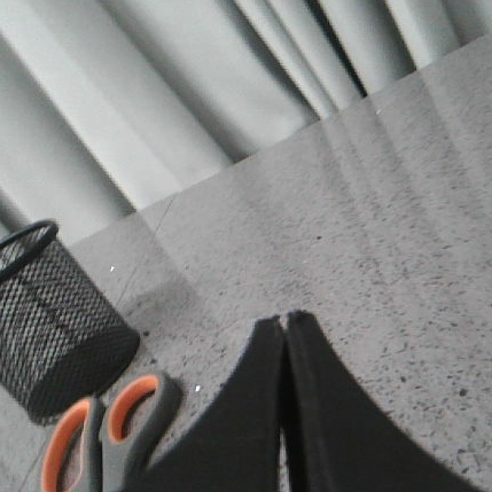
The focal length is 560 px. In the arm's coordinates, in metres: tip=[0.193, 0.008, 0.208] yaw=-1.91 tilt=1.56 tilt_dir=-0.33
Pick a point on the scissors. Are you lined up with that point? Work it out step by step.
Scissors: pixel (114, 452)
Spot straight below the gripper: below the image
Gap right in the image ≈ -0.140 m
Gap up in the image ≈ 0.111 m
Image right, in the arm's axes = (cos(yaw), sin(yaw)) = (cos(-1.91), sin(-1.91)) = (-0.333, -0.943)
Image up, in the arm's axes = (-sin(yaw), cos(yaw)) = (0.943, -0.333)
Move = gap right × image right + gap up × image up = -0.140 × (-0.333, -0.943) + 0.111 × (0.943, -0.333) = (0.151, 0.095) m
Target = tip + move = (0.193, 0.008) + (0.151, 0.095) = (0.344, 0.103) m
Length of the move = √(0.151² + 0.095²) = 0.178 m
Lined up (within 0.02 m)? 0.178 ≥ 0.02, so no
